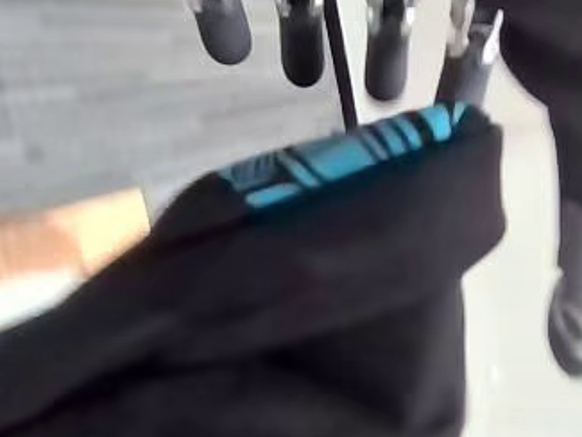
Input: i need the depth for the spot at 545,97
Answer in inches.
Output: Roughly 4.0 inches.
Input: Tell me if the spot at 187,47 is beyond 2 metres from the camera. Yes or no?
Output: no
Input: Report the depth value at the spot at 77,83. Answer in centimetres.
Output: Around 94.8 centimetres.
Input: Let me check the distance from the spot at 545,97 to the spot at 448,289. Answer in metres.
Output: Looks like 0.043 metres.
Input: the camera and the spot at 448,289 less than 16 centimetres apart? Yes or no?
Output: yes
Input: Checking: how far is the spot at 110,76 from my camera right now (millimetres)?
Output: That's 1007 millimetres.
